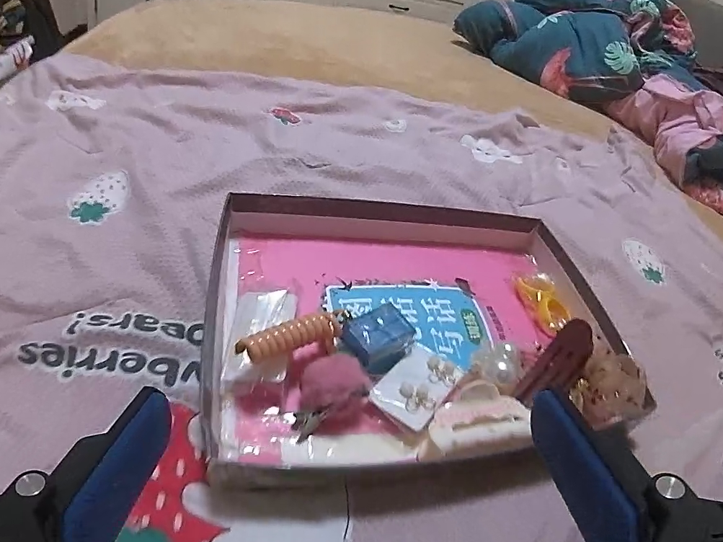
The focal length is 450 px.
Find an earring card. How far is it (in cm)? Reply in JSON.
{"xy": [414, 394], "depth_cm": 26.5}
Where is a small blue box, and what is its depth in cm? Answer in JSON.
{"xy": [378, 336], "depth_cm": 28.0}
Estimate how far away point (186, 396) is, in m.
0.248
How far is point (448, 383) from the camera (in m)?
0.279
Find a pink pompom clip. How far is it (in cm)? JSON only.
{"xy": [335, 382], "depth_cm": 24.3}
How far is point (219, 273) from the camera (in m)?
0.297
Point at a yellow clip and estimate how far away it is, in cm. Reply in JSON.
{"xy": [540, 303], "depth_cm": 35.3}
